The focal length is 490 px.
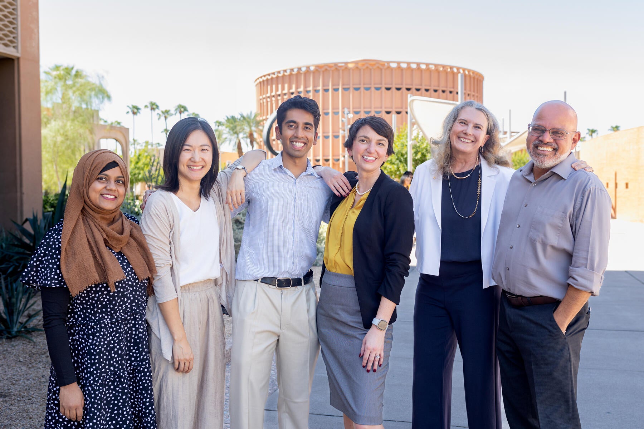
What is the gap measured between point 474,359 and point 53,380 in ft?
7.48

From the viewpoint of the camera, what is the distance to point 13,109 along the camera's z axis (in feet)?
33.2

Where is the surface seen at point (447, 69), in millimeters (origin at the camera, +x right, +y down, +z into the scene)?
(16413, -18941, 64562)

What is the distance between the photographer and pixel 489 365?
2971 millimetres

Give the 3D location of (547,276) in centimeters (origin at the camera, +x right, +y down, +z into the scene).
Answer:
(120, 33, 262)

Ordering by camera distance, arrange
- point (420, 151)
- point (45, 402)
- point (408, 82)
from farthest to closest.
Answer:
point (408, 82), point (420, 151), point (45, 402)

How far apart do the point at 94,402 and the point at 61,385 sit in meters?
0.17

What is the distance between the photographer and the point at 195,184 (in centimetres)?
280

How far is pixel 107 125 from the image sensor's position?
40281 mm

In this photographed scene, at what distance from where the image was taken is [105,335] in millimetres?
2385

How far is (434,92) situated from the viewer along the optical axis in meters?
65.2

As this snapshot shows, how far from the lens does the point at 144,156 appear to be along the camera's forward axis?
47.2m

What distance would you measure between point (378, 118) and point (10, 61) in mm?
10222

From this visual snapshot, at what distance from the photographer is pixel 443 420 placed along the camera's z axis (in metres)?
3.12

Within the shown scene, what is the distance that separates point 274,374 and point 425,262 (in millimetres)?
2758

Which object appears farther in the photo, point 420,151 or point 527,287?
point 420,151

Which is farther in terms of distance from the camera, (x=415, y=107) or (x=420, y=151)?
(x=420, y=151)

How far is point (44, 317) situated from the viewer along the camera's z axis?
227 centimetres

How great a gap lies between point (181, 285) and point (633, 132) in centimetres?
3173

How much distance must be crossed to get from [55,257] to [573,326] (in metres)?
2.62

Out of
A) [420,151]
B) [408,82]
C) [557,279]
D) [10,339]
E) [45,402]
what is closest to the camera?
[557,279]

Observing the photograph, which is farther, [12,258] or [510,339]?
[12,258]

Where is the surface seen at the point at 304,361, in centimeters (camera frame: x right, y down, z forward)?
(-10, 88, 295)
